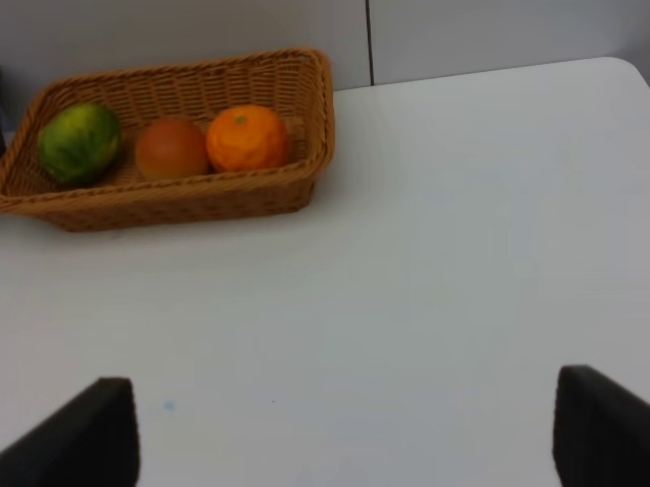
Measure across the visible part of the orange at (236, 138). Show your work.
Physical size ≈ 7.4 cm
Edge pixels: (207, 142), (287, 133)
Apparent size = √((287 - 207)² + (142 - 133)²) = 81 px
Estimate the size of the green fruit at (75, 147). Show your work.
Physical size ≈ 8.5 cm
Edge pixels: (49, 174), (112, 112)
Apparent size = √((112 - 49)² + (174 - 112)²) = 88 px
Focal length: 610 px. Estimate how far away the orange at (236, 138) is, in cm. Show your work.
Depth = focal length × physical size / apparent size = 610 × 7.4 / 81 = 55.7 cm
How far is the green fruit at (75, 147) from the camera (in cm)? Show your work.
Depth = focal length × physical size / apparent size = 610 × 8.5 / 88 = 58.9 cm
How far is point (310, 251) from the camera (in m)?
0.53
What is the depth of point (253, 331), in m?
0.47
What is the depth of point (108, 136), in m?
0.59
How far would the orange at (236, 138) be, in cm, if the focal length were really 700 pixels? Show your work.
Depth = focal length × physical size / apparent size = 700 × 7.4 / 81 = 64.0 cm
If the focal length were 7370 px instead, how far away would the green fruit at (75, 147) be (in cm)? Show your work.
Depth = focal length × physical size / apparent size = 7370 × 8.5 / 88 = 711.9 cm
